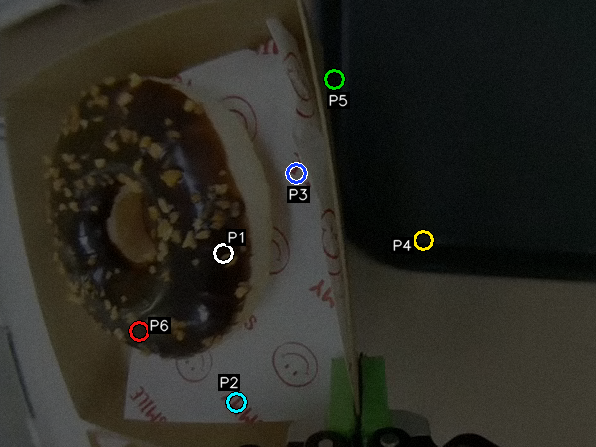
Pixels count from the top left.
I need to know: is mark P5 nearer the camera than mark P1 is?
No
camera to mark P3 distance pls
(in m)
0.145
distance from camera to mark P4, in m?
0.246
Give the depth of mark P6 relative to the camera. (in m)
0.134
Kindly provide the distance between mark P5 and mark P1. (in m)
0.152
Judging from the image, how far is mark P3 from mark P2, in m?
0.087
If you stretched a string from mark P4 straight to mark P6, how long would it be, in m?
0.164
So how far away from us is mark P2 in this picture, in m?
0.162
